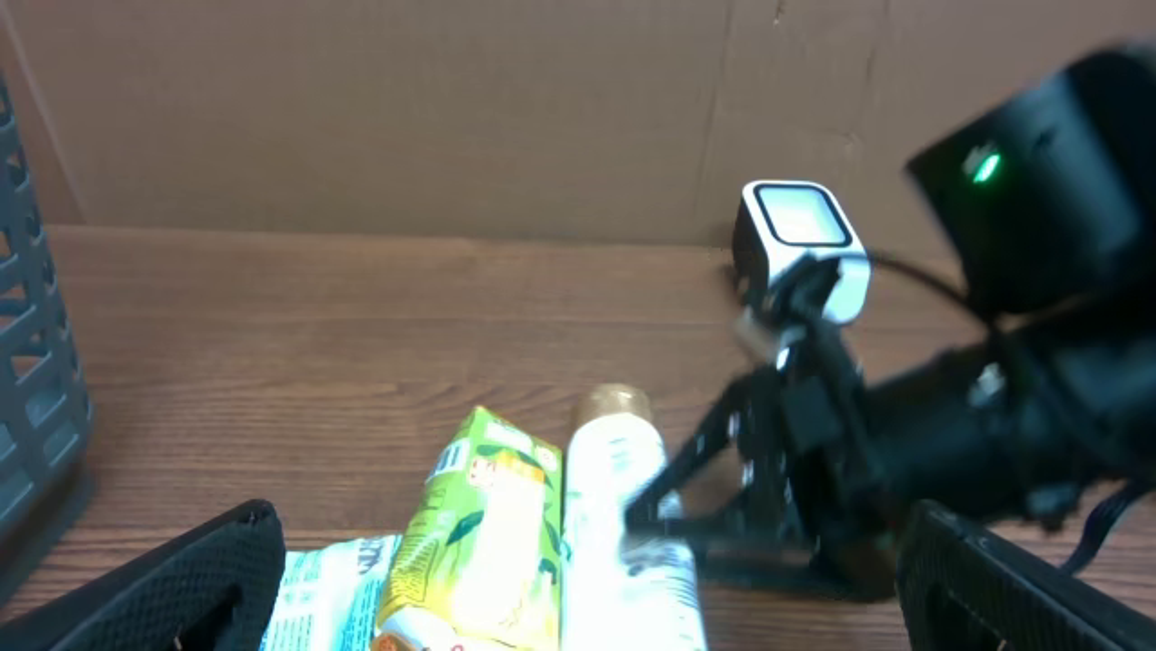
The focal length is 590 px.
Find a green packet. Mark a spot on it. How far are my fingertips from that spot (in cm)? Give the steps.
Where the fingertips would meet: pixel (574, 534), depth ≈ 9.5 cm
Green packet: pixel (472, 597), depth ≈ 22.2 cm
Forward = object depth - fingertip depth = 22.2 - 9.5 = 12.7 cm
Right of the fingertips ≈ -4.0 cm
Down from the fingertips ≈ 6.9 cm
Total distance = √(forward² + right² + down²) = √(12.7² + (-4.0)² + 6.9²) = 15.0 cm
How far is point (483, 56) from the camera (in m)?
0.54
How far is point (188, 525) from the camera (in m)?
0.29
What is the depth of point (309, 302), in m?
0.48
